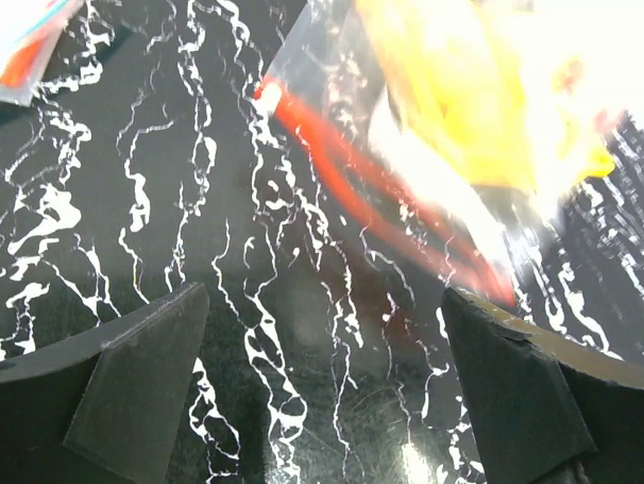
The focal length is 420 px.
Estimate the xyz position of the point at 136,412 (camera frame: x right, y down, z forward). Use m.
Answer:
(-0.043, 0.039, 0.095)

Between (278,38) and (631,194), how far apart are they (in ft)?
1.753

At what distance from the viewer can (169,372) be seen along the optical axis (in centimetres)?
11.5

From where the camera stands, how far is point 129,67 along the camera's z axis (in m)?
0.386

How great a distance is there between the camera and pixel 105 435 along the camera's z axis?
0.271 feet

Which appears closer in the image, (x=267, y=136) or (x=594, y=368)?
(x=594, y=368)

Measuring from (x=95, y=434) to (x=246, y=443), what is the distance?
0.196 metres

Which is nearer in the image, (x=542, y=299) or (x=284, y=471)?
(x=284, y=471)

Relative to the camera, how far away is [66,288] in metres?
0.267

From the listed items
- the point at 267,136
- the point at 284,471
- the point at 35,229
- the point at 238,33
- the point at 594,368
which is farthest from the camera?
the point at 238,33

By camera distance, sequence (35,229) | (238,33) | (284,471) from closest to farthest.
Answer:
1. (284,471)
2. (35,229)
3. (238,33)

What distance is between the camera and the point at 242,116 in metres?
0.403

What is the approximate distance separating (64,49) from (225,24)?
0.173 metres

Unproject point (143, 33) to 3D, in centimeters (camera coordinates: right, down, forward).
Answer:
(-17.9, -21.0, 41.7)

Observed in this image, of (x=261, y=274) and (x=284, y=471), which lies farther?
(x=261, y=274)

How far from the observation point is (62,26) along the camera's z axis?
38.3 centimetres

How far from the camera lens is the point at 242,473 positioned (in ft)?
0.802

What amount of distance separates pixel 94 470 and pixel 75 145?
1.015 feet

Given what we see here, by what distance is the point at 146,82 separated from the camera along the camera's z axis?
38.4 cm

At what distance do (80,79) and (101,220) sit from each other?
5.87 inches

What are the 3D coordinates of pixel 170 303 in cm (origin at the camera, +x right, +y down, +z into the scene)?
(-4.3, 1.8, 11.9)

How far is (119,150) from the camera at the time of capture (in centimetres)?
33.5

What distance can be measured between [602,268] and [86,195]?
0.524 meters
